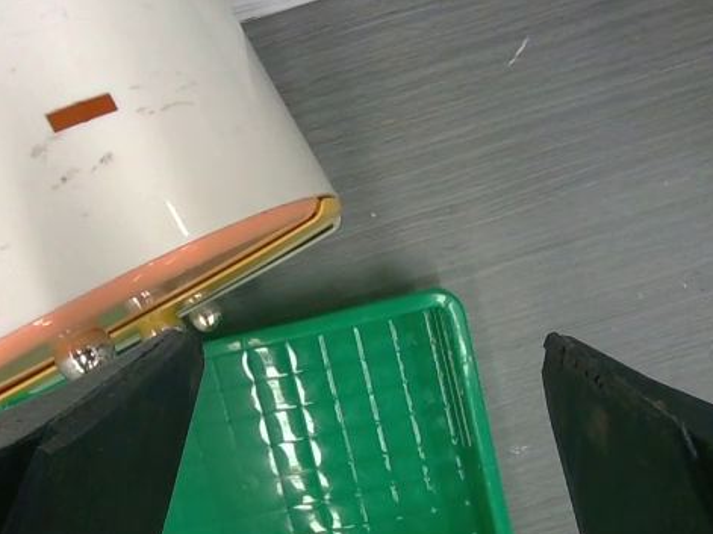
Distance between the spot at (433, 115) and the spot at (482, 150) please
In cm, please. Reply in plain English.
The 3D distance between the spot at (433, 115) and the spot at (482, 150) comes to 4 cm.
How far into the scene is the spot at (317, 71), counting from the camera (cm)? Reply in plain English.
The z-distance from the camera to the spot at (317, 71) is 44 cm.
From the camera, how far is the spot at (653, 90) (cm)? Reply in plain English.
The spot at (653, 90) has a depth from the camera of 43 cm.
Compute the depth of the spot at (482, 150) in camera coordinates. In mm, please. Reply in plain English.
The z-distance from the camera to the spot at (482, 150) is 436 mm.
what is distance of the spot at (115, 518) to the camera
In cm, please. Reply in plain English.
The distance from the camera to the spot at (115, 518) is 10 cm.
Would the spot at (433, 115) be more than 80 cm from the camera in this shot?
No.
